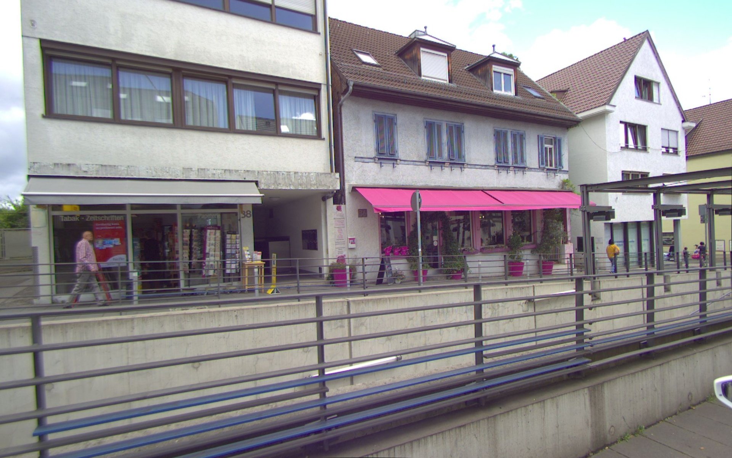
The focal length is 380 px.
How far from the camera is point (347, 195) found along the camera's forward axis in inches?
515

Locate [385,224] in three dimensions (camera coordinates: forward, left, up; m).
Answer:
(20.58, -0.90, 0.38)

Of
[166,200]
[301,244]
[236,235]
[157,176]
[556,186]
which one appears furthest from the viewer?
[556,186]

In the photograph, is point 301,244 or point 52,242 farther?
point 301,244

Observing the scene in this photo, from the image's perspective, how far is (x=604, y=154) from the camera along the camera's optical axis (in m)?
20.3

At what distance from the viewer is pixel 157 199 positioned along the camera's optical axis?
865cm

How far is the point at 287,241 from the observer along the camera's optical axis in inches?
632

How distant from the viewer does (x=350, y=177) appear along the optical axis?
1314cm

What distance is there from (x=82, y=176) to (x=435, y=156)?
447 inches

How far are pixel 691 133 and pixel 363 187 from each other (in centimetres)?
3749

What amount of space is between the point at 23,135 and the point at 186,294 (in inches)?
203

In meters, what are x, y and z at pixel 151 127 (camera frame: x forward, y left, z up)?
(10.18, 5.89, 2.72)

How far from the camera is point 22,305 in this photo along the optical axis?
850 cm

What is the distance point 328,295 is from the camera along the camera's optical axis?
1004 cm

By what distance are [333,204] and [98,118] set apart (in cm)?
684

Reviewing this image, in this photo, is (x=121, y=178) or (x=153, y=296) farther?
(x=153, y=296)

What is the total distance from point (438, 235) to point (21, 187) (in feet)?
40.5

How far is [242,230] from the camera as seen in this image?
1131cm

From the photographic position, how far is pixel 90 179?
8508 mm

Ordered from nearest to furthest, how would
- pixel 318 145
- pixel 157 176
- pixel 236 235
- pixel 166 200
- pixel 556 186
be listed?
pixel 166 200
pixel 157 176
pixel 236 235
pixel 318 145
pixel 556 186

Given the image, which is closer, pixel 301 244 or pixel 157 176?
pixel 157 176

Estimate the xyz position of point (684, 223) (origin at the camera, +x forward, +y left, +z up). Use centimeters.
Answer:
(3387, -2846, 70)

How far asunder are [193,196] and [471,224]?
11.0 meters
